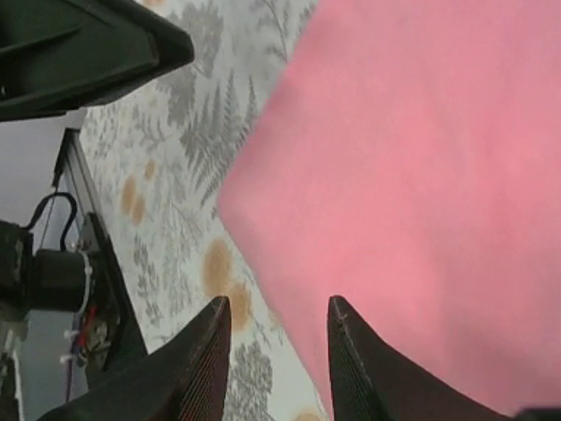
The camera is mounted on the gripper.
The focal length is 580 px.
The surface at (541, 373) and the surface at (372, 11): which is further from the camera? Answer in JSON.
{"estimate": "surface at (372, 11)"}

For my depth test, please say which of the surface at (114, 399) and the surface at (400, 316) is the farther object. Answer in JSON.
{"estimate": "surface at (400, 316)"}

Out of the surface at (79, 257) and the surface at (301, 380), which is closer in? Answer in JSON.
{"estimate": "surface at (301, 380)"}

